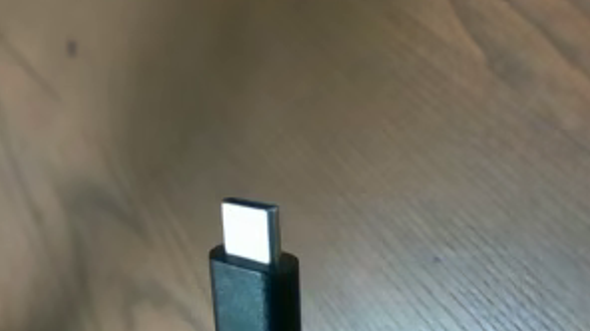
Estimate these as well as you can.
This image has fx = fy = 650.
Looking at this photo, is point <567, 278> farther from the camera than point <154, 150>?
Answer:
no
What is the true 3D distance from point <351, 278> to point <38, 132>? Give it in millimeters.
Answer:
287 mm
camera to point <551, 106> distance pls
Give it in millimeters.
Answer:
252 mm
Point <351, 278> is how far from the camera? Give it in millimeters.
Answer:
288 mm
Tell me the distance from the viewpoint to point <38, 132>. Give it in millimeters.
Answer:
465 mm
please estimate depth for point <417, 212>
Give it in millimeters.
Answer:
276 mm
